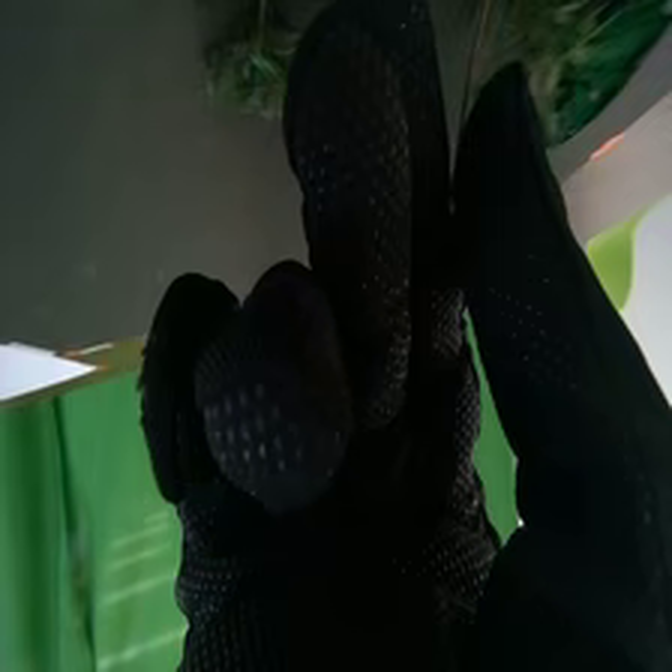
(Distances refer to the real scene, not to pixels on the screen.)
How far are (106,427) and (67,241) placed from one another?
48.21 inches

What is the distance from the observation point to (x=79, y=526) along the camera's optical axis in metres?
1.114

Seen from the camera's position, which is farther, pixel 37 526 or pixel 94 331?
pixel 37 526

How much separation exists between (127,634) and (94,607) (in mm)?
117

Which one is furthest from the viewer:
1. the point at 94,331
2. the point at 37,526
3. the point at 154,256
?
the point at 37,526

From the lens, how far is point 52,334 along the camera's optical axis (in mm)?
231

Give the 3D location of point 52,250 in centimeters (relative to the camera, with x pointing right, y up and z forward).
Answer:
(-13.3, 2.2, 15.6)

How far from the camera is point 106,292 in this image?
0.201 metres

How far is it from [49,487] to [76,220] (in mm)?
1323

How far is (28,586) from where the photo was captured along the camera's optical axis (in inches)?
41.39

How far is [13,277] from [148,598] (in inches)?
46.77

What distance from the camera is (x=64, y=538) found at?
43.42 inches

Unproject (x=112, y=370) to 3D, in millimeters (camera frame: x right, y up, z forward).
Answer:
(-252, -23, 374)

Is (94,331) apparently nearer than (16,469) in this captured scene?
Yes

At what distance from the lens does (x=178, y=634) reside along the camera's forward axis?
3.682ft

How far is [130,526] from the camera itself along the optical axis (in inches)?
44.46

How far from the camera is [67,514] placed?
111.2cm

